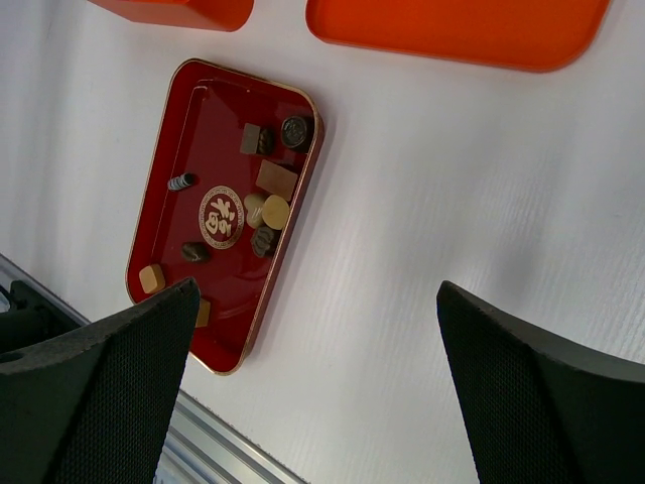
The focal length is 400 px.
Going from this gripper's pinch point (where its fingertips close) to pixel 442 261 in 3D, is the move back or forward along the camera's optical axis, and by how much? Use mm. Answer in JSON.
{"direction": "forward", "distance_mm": 100}

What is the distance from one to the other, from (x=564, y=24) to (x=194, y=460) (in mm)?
452

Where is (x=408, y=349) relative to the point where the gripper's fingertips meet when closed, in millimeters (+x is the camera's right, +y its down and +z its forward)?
(59, 54, 114)

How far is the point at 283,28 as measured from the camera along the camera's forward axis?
0.30 meters

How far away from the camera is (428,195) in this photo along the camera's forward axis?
0.25 metres

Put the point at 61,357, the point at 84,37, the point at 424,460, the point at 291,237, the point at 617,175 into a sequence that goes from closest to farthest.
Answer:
1. the point at 61,357
2. the point at 617,175
3. the point at 424,460
4. the point at 291,237
5. the point at 84,37

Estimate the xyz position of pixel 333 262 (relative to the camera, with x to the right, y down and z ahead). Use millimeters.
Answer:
(7, 16, 291)

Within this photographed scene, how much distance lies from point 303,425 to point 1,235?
57.1 centimetres

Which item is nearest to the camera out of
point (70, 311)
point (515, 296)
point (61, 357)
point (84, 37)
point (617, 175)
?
point (61, 357)

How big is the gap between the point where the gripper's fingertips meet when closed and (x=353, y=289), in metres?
0.14

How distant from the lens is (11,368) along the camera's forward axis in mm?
67

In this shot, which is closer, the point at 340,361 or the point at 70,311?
the point at 340,361

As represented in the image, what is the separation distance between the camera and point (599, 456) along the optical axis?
0.214ft

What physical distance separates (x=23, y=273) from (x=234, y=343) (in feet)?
1.36

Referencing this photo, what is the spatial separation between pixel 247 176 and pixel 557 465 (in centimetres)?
29.1

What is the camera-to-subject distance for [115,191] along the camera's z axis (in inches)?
16.98

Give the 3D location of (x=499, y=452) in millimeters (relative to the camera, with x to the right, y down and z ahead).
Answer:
(44, 53, 98)

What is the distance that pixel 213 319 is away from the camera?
356mm

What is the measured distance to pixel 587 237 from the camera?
209 mm

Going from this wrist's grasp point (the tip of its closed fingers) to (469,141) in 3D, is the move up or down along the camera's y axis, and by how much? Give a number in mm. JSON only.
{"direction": "up", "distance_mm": 78}

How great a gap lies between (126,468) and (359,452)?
8.90 inches

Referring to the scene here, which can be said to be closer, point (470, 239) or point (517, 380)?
point (517, 380)

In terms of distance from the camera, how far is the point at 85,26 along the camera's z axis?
0.45 metres

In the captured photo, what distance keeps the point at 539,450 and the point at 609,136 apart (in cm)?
18.7

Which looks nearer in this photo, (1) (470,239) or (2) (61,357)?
(2) (61,357)

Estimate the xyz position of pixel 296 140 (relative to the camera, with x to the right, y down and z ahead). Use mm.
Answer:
(-20, -73, 285)

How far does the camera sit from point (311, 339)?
0.30 metres
